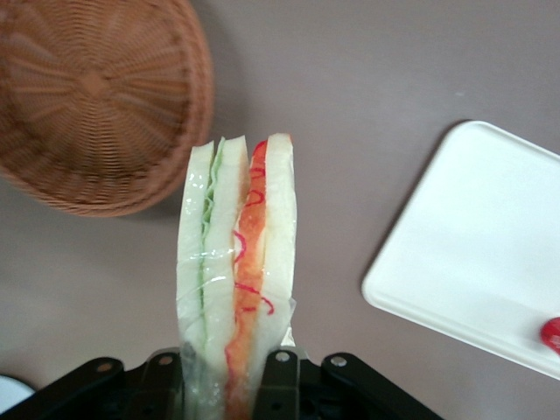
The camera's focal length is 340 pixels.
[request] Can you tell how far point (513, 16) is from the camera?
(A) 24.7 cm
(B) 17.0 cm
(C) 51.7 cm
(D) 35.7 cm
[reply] D
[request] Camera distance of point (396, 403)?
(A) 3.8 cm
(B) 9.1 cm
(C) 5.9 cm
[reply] B
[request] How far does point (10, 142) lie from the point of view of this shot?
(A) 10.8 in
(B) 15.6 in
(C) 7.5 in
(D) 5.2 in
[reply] B
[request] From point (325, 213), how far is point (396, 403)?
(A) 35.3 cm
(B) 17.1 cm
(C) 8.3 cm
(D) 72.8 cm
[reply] A
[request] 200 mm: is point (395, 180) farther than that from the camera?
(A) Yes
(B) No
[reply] A
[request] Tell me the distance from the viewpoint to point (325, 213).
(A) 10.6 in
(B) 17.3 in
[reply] B
